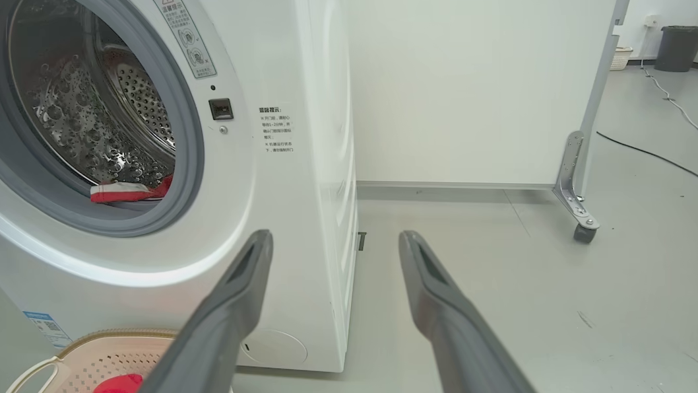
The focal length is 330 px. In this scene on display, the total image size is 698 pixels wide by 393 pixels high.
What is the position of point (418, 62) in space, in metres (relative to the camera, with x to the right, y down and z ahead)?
(0.157, -0.310, 0.776)

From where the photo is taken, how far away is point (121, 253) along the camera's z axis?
422 mm

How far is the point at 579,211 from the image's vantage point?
0.839 meters

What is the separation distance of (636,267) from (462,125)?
493mm

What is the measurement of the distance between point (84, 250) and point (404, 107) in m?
0.723

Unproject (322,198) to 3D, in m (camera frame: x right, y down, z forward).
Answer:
(-0.029, 0.002, 0.348)

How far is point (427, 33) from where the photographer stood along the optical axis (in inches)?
29.23

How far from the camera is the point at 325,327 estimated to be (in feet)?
1.469

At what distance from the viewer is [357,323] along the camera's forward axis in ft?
2.046

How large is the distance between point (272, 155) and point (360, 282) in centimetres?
47.5

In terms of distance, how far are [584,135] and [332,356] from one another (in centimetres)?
78.9

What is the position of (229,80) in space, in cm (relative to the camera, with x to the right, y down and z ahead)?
(-11.2, -10.7, 29.6)

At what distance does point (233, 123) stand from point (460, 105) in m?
0.650

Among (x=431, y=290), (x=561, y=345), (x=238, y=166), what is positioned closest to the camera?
(x=431, y=290)

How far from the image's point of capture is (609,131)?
1.411 metres

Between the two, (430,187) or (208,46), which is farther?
(430,187)

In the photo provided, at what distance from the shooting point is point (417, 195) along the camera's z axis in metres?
1.029

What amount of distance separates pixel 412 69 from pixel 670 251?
28.64 inches

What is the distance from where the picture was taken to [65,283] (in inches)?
17.10

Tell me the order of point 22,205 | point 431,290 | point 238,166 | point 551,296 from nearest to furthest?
point 431,290
point 238,166
point 22,205
point 551,296

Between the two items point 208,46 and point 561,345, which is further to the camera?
point 561,345

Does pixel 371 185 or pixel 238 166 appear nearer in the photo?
pixel 238 166

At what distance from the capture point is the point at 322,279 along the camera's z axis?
39.7cm
